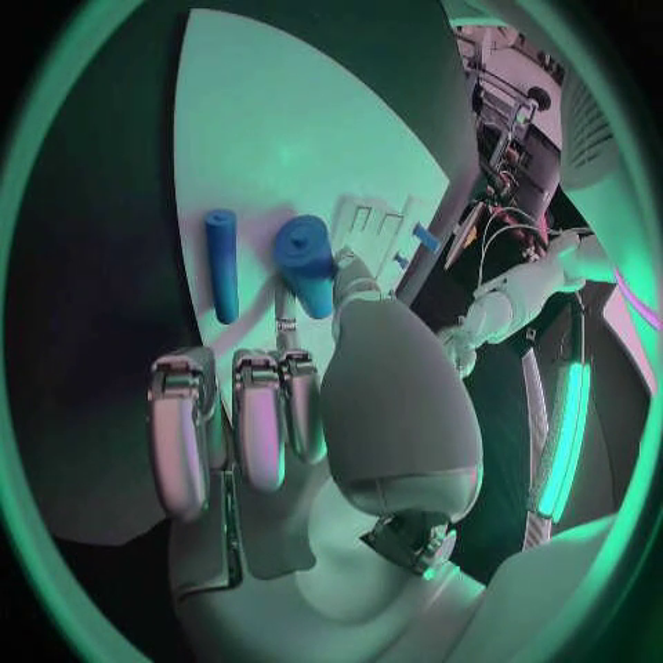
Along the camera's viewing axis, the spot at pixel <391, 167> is 5.4 inches out.
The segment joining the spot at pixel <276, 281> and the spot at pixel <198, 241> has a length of 2.4 inches.
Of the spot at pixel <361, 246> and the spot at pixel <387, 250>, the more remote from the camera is the spot at pixel <387, 250>.
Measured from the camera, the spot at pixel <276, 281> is 5.1 inches away.
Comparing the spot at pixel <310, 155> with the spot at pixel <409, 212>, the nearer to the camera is the spot at pixel <310, 155>.
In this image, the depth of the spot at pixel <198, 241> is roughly 2.8 inches.
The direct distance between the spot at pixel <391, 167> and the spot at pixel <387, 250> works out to 3.7 inches.
